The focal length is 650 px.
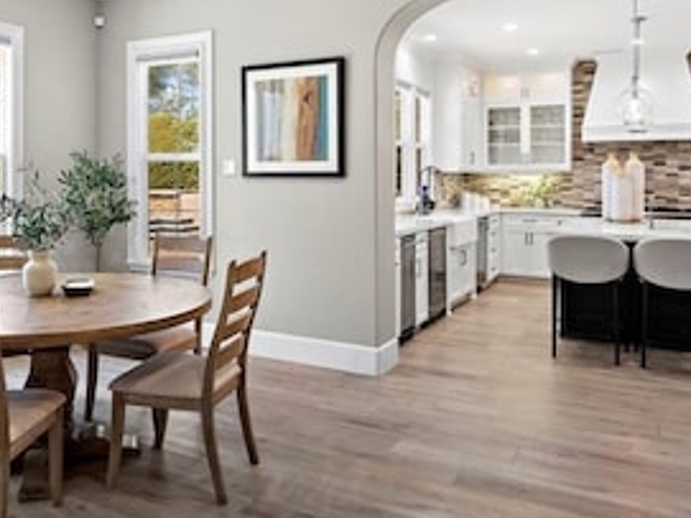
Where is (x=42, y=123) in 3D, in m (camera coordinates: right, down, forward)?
(-2.29, -1.02, 4.54)

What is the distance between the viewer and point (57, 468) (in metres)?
2.40

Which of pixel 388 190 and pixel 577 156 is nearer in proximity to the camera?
pixel 388 190

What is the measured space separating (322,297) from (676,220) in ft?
16.5

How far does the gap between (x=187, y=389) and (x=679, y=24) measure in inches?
247

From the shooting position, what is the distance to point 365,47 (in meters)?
4.10

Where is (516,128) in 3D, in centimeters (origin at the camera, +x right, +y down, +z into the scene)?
(215, -174, 864)

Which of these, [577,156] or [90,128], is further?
[577,156]

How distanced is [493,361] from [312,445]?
6.47ft

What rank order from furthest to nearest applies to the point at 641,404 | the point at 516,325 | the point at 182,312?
the point at 516,325, the point at 641,404, the point at 182,312

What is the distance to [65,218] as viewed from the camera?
348 centimetres

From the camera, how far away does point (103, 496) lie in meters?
2.57

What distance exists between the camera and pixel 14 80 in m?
4.29

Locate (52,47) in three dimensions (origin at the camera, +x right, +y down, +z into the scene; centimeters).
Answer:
(-224, -161, 456)

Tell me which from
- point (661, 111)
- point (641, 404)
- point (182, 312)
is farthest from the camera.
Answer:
point (661, 111)

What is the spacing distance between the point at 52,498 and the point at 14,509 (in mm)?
140

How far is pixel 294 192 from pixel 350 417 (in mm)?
1621

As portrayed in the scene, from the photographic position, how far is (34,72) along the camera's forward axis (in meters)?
4.43

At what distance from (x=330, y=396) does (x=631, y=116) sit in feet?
16.2

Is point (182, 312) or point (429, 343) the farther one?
point (429, 343)

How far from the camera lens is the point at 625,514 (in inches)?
106

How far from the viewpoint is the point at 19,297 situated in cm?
277

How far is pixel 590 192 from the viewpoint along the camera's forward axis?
8.44 metres
